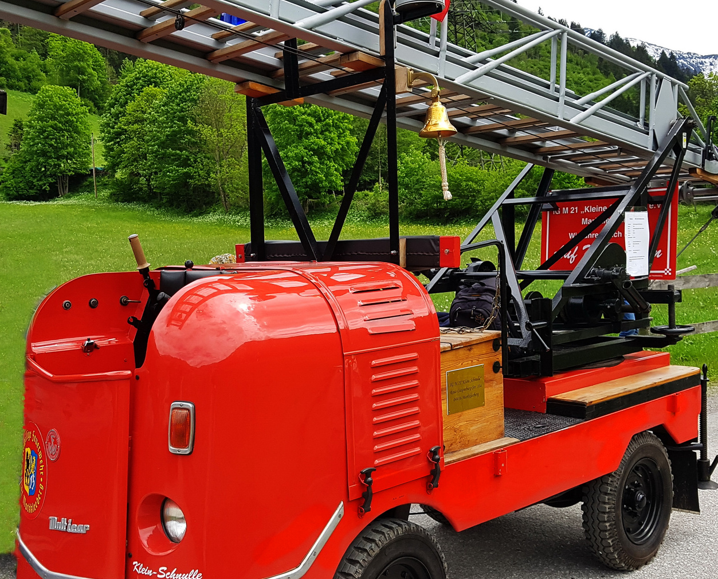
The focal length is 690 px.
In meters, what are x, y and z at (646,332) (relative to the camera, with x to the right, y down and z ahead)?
(2.87, 0.43, 6.89)

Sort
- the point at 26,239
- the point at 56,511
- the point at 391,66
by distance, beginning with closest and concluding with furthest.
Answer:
1. the point at 56,511
2. the point at 391,66
3. the point at 26,239

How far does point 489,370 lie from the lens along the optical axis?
4066mm

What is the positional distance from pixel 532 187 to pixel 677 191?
35136mm

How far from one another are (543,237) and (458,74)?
2.94 metres

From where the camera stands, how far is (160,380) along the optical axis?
267 cm

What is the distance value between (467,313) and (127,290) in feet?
7.01

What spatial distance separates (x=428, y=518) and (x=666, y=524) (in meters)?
1.84

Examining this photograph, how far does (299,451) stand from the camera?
2749mm

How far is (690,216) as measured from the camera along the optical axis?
3709 centimetres

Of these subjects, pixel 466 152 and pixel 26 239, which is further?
pixel 466 152

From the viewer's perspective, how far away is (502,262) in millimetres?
4361

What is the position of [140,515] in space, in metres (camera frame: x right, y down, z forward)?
(-0.85, 0.88, 2.71)

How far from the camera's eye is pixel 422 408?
10.9 ft

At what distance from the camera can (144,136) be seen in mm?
55514

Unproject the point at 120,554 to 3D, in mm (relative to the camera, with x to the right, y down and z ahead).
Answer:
(-930, 1031, 2711)

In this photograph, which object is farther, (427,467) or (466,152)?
(466,152)

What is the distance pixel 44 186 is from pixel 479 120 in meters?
55.9

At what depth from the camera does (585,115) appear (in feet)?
18.3

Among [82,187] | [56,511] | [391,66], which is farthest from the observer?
[82,187]

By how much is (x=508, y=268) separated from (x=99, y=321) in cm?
302

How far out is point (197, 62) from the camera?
4040 millimetres
